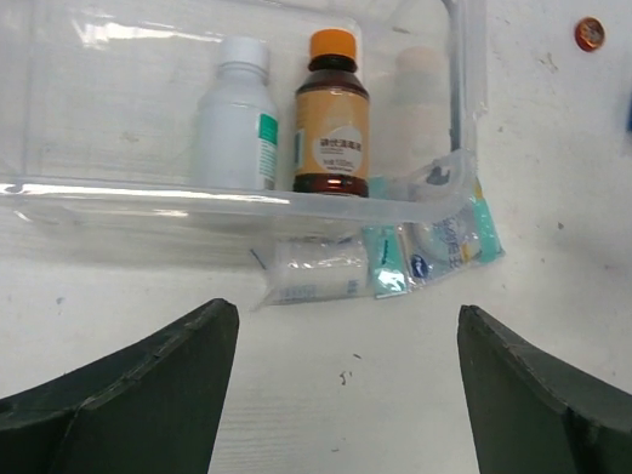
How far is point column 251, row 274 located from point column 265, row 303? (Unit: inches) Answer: Approximately 0.8 inches.
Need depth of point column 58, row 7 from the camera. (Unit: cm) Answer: The depth is 30.9 centimetres.
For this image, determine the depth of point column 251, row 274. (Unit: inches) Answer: 12.6 inches, roughly.
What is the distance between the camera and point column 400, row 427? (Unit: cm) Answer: Approximately 33.4 centimetres.
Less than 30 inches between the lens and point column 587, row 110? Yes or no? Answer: yes
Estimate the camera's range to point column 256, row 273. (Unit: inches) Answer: Roughly 12.7 inches.
